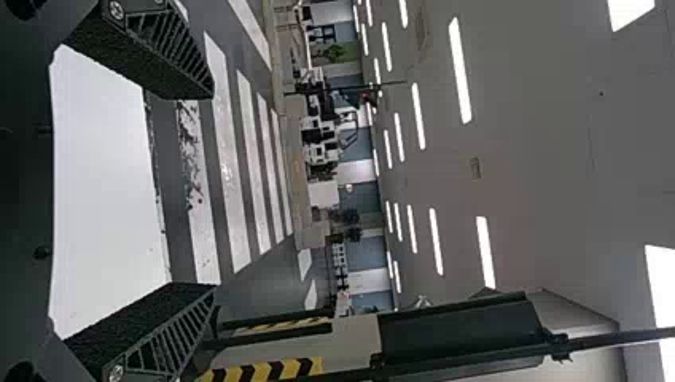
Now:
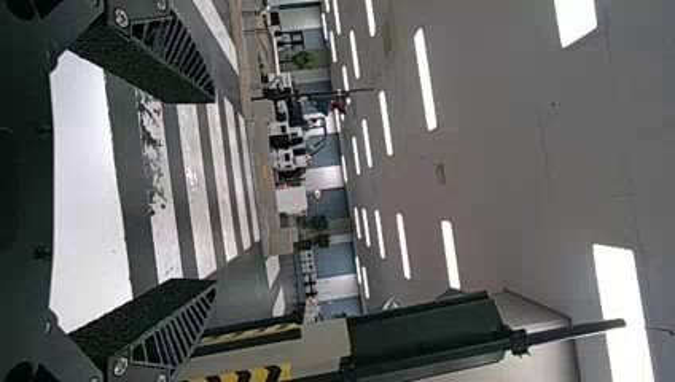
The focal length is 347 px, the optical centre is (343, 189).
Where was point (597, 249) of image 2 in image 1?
[650, 249]
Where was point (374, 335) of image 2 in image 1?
[406, 333]
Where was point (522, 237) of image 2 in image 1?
[564, 236]
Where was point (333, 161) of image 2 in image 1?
[365, 155]
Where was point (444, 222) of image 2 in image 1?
[480, 218]
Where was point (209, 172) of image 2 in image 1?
[243, 167]
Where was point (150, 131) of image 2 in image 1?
[187, 128]
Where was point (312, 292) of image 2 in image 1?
[344, 285]
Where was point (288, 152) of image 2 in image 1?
[320, 146]
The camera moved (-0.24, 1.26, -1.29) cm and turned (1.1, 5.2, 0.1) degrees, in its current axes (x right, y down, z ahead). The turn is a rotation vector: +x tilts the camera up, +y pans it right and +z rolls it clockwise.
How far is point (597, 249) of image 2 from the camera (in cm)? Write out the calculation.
In image 1: (650, 249)
Lens distortion: small
Without the rotation = (650, 249) rotated by (-1.1, -5.2, -0.1) degrees = (599, 251)
Parallax in x = 599 - 597 = 2 px, too small to triangulate
Depth by eye ~ 198.7 cm
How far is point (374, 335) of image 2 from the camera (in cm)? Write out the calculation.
In image 1: (406, 333)
Lens distortion: small
Without the rotation = (406, 333) rotated by (-1.1, -5.2, -0.1) degrees = (375, 339)
Parallax in y = 339 - 335 = 4 px, too small to triangulate
Depth by eye ~ 158.3 cm
